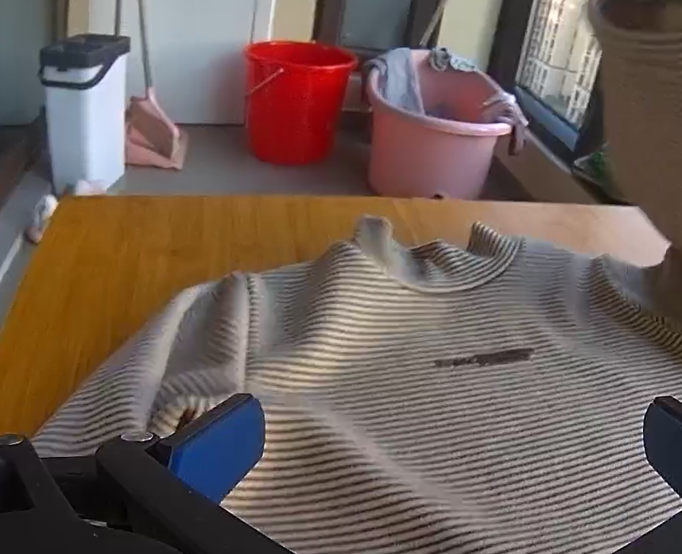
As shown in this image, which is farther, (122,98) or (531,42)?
(531,42)

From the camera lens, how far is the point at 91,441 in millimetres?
208

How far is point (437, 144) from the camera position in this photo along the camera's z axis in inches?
57.90

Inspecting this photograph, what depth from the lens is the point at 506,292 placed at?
0.332m

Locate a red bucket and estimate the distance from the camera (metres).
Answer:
(295, 98), 1.639 metres

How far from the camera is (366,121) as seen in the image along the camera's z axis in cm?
188.2

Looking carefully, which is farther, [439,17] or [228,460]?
[439,17]

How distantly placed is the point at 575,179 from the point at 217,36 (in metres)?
1.208

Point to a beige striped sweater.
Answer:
(450, 393)

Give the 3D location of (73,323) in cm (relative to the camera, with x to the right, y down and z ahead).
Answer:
(-15.3, 2.7, 31.3)

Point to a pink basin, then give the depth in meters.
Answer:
(434, 138), 1.462 meters

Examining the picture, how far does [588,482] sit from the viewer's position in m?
0.229

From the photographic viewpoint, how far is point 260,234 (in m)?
0.417

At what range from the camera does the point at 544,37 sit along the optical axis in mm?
1763

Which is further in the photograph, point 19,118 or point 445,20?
point 445,20

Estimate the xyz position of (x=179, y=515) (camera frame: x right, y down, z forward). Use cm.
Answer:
(-2.4, 3.3, 7.7)

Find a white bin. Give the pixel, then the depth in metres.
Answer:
(80, 114), 1.325 metres

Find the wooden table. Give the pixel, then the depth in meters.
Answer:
(132, 257), 0.374 meters

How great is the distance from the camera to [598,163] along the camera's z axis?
126.4cm

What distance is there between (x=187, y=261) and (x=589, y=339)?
0.824 ft

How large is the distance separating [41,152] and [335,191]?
0.900 meters

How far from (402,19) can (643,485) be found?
1934 mm
